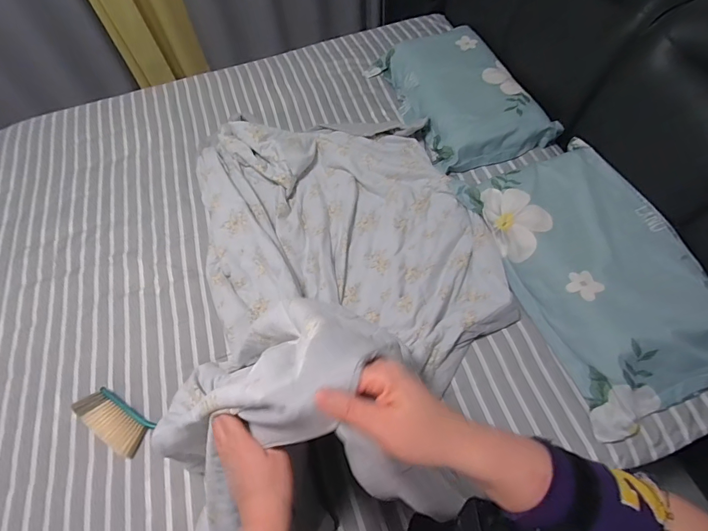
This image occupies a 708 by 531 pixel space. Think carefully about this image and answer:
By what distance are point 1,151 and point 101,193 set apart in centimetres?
49.4

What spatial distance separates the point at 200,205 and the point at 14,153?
0.795m

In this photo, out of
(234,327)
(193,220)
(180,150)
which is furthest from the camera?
(180,150)

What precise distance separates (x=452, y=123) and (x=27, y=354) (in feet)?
4.836

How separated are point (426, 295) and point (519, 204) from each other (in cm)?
37.0

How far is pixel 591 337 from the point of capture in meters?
0.896

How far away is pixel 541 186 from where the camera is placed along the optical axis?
45.74 inches

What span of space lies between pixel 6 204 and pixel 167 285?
69.8cm

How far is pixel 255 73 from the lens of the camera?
1.601m

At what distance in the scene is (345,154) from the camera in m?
1.264

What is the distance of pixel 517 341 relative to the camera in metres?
0.995

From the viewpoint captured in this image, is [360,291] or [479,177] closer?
[360,291]

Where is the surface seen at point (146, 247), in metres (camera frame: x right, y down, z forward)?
(-0.647, -0.057, 1.191)

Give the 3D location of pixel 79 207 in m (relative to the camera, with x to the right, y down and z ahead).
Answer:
(-0.926, -0.195, 1.277)

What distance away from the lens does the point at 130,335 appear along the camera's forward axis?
104.9 cm

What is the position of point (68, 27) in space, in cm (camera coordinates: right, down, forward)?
(-136.2, -113.6, 179.5)

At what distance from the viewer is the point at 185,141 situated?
141.2cm

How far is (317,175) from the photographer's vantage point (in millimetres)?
1291

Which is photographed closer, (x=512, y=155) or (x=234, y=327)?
(x=234, y=327)

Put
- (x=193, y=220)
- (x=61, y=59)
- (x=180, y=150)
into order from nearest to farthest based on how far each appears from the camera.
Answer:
(x=193, y=220) → (x=180, y=150) → (x=61, y=59)

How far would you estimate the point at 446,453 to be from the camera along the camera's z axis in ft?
0.976

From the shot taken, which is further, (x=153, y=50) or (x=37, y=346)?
(x=153, y=50)

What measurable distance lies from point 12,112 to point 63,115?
2.510ft
